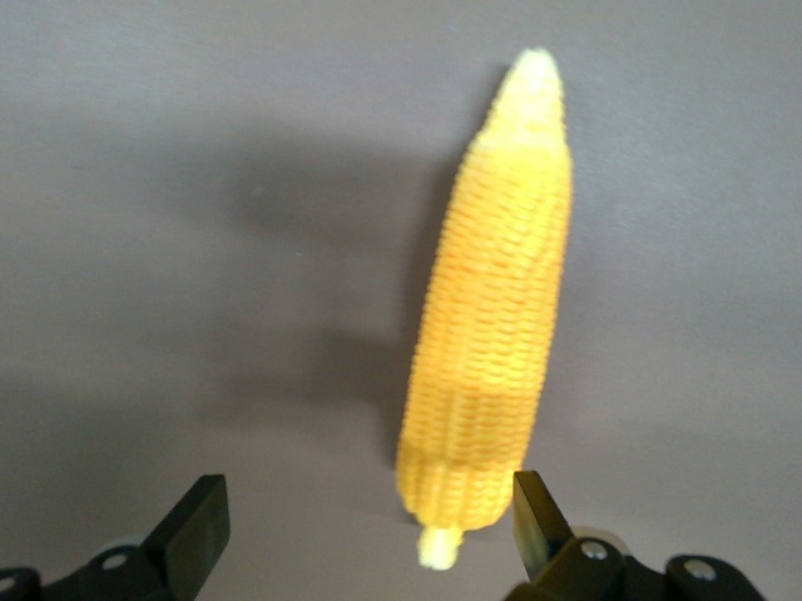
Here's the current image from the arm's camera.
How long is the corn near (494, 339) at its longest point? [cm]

about 20.2 cm

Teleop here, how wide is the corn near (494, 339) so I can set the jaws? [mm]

about 48 mm

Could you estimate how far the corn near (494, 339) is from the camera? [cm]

about 16.6 cm

